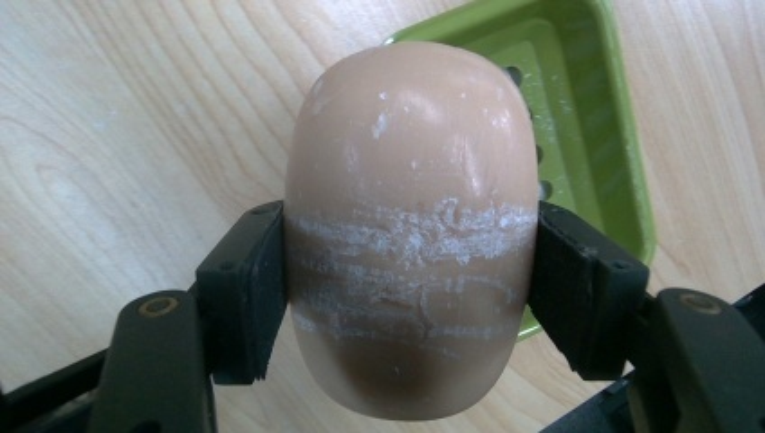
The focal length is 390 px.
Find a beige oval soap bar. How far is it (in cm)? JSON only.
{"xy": [410, 201], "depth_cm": 6.6}
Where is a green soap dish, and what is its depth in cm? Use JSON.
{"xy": [549, 38], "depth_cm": 15.5}
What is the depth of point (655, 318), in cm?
6.3
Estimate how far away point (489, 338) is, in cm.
7.3
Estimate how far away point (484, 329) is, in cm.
7.2
